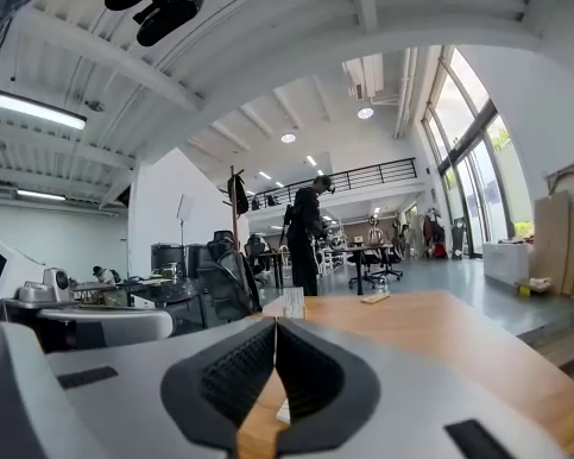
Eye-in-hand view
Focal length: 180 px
Pixel x=330, y=74 has a depth from the camera of 12 feet.
Comparing how far pixel x=202, y=105 and pixel x=373, y=115 are from the camera, the farther is pixel x=373, y=115.
A straight line from pixel x=243, y=104 to pixel x=418, y=125 would be 18 feet long.
Relative to the camera, pixel x=306, y=118 sits at a depth of 18 feet.
Measured from the camera, the closer of pixel x=344, y=153 and pixel x=243, y=104 is pixel x=243, y=104.
Between pixel x=330, y=74 and pixel x=306, y=118, the distance is 6 feet.
The z-distance from the camera to pixel x=418, y=125 is 14 feet.
